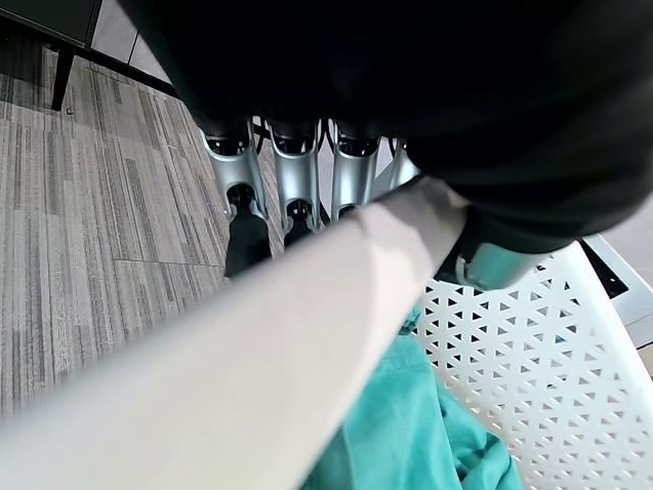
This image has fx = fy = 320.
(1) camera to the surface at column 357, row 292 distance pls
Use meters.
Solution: 0.06 meters from the camera.
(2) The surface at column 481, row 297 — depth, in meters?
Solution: I'd estimate 0.22 meters.
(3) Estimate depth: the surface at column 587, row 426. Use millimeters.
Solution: Somewhere near 199 millimeters.
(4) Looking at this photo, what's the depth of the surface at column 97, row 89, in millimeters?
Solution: It's roughly 1070 millimeters from the lens.
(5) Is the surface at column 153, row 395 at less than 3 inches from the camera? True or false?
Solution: True
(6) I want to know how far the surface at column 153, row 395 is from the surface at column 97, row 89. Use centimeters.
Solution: My estimate is 135 centimeters.
